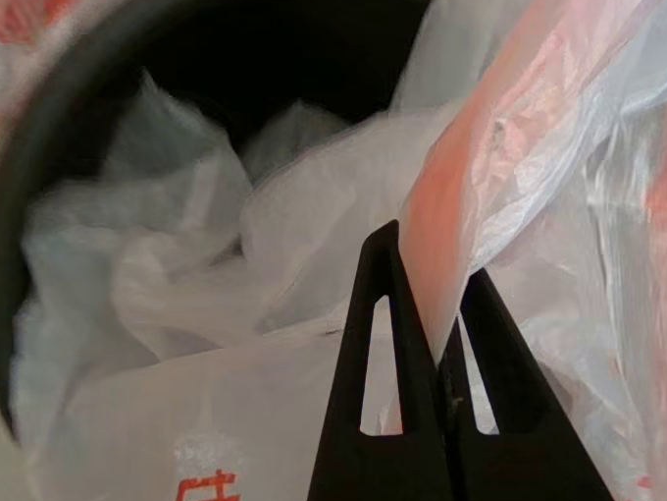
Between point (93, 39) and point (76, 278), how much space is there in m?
0.082

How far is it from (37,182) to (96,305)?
48 millimetres

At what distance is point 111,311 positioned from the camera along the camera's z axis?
209mm

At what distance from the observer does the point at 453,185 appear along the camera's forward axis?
0.377ft

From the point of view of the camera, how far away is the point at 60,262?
0.701ft

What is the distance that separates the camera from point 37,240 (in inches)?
8.56

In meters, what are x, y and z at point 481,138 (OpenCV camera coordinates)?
(0.027, -0.021, 0.116)

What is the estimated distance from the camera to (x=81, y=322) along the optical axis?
8.21 inches

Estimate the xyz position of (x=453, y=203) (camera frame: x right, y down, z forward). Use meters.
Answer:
(0.022, -0.008, 0.113)

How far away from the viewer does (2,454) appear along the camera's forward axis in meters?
0.464

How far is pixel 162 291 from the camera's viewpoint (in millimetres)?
213

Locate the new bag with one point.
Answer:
(574,153)

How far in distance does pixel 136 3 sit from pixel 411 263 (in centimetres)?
16.8

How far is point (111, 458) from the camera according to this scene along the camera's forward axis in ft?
0.624

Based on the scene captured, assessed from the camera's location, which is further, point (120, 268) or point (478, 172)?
point (120, 268)

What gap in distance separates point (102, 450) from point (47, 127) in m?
0.107
